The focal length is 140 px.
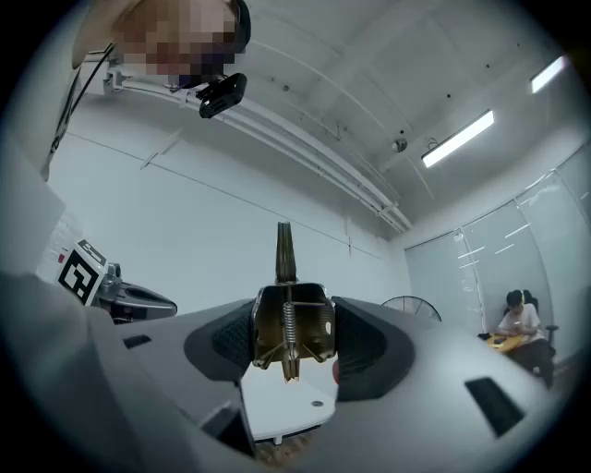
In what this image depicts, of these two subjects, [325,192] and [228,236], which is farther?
[325,192]

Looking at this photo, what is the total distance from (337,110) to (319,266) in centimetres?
212.0

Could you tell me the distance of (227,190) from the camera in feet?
3.708

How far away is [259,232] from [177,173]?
891 mm

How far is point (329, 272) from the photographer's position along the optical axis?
135.9 centimetres

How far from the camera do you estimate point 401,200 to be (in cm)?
225.2

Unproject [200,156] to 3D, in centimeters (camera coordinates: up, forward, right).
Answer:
(73.7, 108.6, -91.5)

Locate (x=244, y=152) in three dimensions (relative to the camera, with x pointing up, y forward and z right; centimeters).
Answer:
(90.8, 139.2, -58.5)

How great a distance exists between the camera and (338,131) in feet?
5.578

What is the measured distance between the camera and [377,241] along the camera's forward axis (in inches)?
82.64

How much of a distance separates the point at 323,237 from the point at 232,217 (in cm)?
94.7

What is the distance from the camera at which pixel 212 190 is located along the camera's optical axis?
105.6 centimetres

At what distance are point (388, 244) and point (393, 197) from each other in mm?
854

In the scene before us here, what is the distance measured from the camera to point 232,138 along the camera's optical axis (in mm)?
1383

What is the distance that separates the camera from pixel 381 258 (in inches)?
78.71

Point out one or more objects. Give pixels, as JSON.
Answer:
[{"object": "clip", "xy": [292, 323]}]

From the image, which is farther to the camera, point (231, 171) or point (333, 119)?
point (333, 119)
